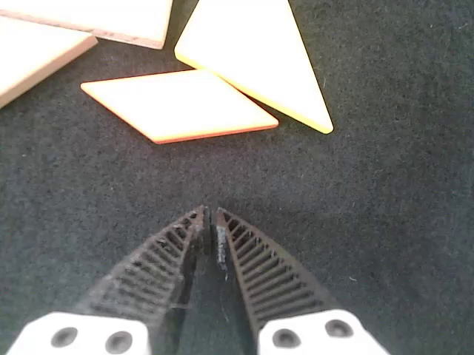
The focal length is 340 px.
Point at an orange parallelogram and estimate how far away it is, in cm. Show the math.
Location: (177, 103)
Edge pixels: (175, 71), (183, 140)
Span in pixels = √((183 - 175)² + (140 - 71)²) = 69 px
Real span ≈ 2.6 cm
Distance from the camera = focal length · real span / span in pixels = 340 · 2.6 / 69 = 12.8 cm
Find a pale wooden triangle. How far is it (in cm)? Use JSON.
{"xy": [30, 52], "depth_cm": 12.3}
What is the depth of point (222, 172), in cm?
13.3
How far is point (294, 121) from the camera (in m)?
0.137
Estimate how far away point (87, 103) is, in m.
0.130
